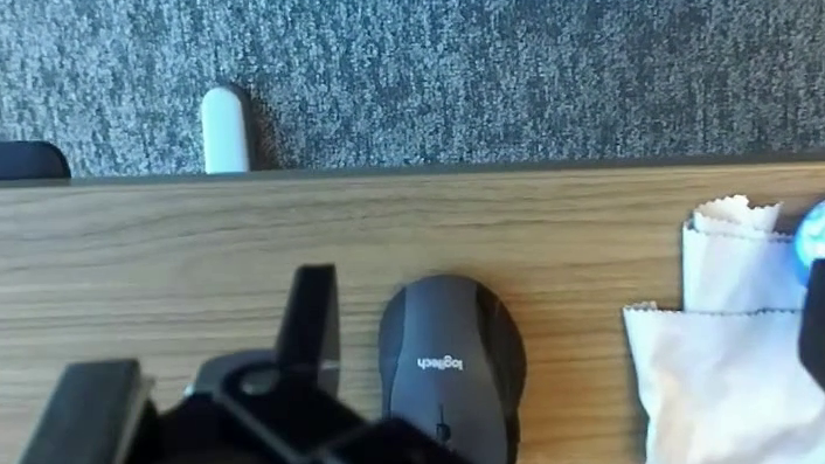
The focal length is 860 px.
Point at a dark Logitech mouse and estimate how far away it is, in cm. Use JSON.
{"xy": [449, 334], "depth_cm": 38.0}
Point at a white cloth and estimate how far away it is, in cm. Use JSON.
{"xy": [744, 419], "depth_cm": 38.7}
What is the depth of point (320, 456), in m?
0.093
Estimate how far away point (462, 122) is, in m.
1.137
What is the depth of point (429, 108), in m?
1.141
